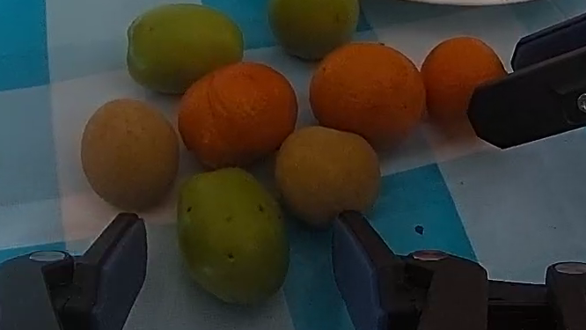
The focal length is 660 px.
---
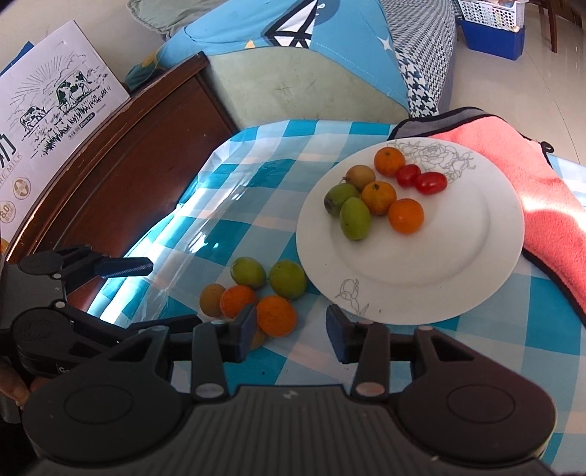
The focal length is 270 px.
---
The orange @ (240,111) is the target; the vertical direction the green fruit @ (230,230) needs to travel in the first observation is up.
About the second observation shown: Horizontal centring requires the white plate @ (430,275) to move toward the left.
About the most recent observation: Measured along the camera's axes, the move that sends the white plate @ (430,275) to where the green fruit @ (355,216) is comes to 5.1 centimeters to the left, 4.6 centimeters up and 3.3 centimeters forward.
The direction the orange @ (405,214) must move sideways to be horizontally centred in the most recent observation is left.
